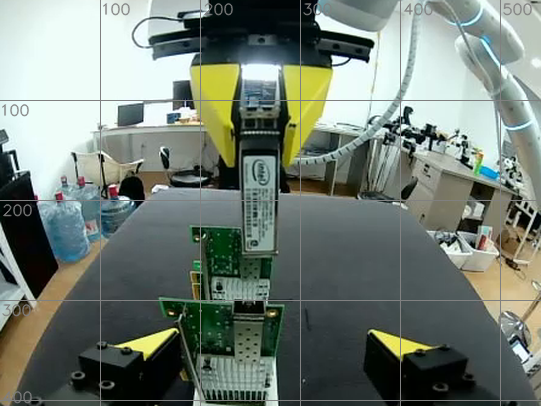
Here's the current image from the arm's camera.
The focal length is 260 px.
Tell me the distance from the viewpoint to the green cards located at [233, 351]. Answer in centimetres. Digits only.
13.4

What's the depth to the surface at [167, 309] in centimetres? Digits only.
12.0

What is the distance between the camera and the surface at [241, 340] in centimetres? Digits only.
11.9

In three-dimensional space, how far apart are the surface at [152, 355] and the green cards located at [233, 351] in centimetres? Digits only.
7.6

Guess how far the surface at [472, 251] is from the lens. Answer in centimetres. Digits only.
153.2

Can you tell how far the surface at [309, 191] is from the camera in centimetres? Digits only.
278.1

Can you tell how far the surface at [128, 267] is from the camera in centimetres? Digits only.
35.2

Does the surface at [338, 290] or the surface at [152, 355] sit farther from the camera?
surface at [338, 290]

